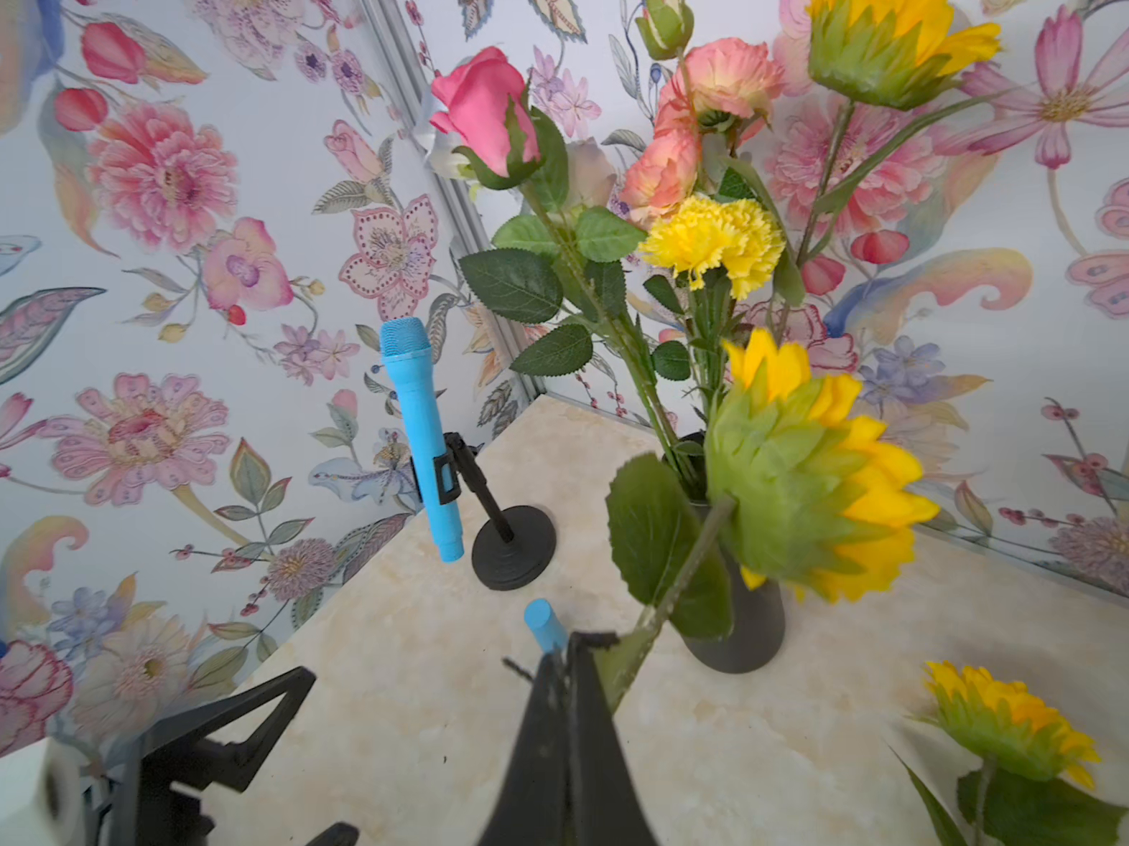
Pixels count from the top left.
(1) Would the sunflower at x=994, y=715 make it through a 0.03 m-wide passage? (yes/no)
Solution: No.
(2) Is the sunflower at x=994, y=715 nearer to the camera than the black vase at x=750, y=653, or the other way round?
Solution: The sunflower.
